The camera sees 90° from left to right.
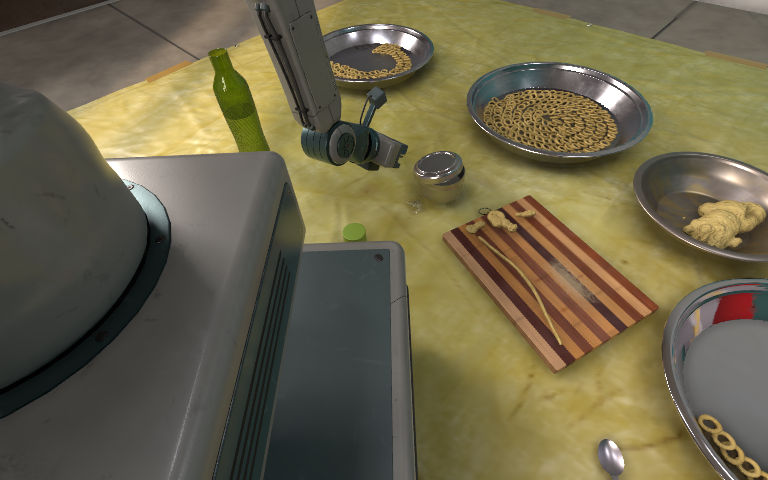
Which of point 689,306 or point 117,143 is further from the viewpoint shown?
point 117,143

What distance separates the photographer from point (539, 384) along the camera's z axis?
58.7cm

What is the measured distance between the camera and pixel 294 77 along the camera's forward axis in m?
0.504

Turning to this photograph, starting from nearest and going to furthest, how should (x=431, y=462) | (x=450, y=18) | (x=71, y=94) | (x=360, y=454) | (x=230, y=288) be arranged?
(x=230, y=288), (x=360, y=454), (x=431, y=462), (x=71, y=94), (x=450, y=18)

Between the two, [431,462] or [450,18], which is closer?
[431,462]

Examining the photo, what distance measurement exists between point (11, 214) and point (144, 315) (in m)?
0.069

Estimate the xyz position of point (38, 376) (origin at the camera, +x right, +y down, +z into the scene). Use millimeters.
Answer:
(-152, 60, 168)

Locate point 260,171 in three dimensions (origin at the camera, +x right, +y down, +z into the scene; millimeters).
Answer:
(-82, -46, 254)

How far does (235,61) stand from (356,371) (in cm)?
135.6

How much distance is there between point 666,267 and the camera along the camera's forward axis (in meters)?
0.711

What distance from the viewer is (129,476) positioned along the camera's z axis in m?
0.143

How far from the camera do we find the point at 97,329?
182 mm

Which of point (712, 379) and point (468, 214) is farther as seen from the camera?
point (468, 214)

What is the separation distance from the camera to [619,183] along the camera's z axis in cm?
86.0

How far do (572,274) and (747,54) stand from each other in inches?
45.45

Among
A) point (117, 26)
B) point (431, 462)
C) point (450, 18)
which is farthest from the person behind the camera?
point (117, 26)

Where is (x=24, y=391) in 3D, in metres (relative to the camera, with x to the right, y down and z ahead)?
(-0.154, 0.065, 0.164)

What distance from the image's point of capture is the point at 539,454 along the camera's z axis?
1.731 ft

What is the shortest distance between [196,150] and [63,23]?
1.356 metres

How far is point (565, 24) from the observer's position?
55.67 inches

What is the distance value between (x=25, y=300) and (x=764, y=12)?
2.132 m

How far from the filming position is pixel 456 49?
1327mm

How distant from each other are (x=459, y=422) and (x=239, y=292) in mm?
474
